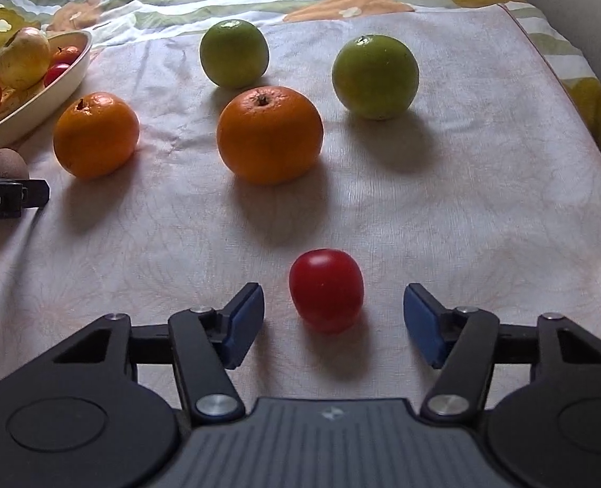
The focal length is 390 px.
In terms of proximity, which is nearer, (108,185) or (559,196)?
(559,196)

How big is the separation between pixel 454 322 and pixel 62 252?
0.702 feet

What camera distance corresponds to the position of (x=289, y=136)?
0.629 feet

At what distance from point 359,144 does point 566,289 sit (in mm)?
144

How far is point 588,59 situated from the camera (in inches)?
27.89

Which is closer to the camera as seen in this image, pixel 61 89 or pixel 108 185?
pixel 108 185

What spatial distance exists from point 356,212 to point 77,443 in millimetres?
172

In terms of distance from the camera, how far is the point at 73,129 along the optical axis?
0.208 m

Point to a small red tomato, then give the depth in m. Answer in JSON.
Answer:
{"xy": [326, 288], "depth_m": 0.153}

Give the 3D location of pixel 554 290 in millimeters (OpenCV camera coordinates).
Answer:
(115, 25, 153)

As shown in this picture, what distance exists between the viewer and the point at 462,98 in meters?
0.243

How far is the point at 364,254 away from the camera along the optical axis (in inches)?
7.28

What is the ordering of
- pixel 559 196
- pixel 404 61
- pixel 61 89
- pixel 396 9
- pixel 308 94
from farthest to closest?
pixel 396 9 → pixel 61 89 → pixel 308 94 → pixel 404 61 → pixel 559 196

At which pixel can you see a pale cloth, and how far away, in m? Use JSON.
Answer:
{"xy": [458, 201], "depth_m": 0.194}

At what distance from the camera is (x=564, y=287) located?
0.498 ft

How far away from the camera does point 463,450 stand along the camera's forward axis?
0.048m

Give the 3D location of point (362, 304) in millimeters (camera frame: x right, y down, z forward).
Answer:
(27, 27, 170)

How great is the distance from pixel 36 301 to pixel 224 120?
0.497 ft

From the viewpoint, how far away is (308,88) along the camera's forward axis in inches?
10.63
